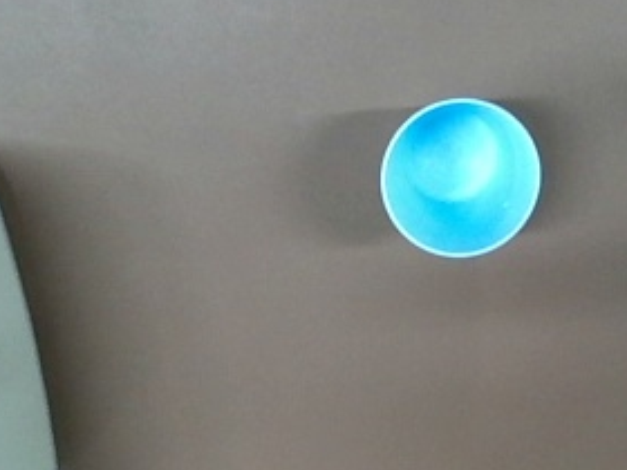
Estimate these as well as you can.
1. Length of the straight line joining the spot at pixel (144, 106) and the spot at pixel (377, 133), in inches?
5.3 inches
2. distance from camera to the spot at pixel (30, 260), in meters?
0.537 meters
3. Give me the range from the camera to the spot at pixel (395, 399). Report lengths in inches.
21.2 inches
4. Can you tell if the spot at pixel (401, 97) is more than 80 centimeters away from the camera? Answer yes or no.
No
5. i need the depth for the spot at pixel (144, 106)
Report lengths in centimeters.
51.0 centimeters
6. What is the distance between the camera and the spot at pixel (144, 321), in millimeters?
540 millimeters
